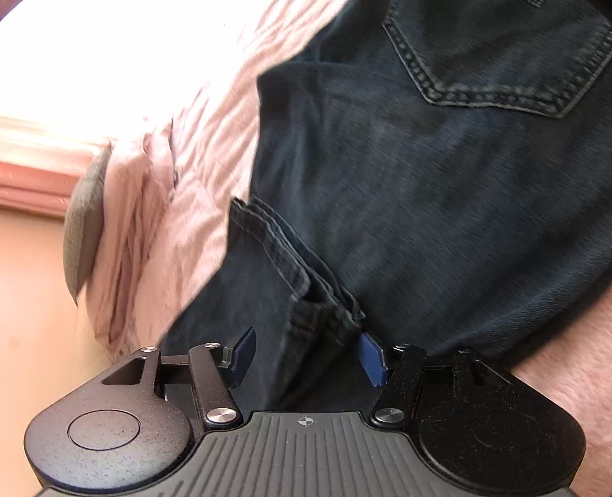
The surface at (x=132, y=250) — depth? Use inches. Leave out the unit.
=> 27
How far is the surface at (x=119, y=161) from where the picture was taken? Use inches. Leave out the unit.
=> 22
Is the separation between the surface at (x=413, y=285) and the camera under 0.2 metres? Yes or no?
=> Yes.
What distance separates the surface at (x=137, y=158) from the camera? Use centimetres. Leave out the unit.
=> 55
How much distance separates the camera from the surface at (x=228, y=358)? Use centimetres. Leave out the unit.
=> 10
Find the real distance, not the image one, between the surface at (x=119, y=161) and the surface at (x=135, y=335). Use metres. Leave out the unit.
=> 0.48
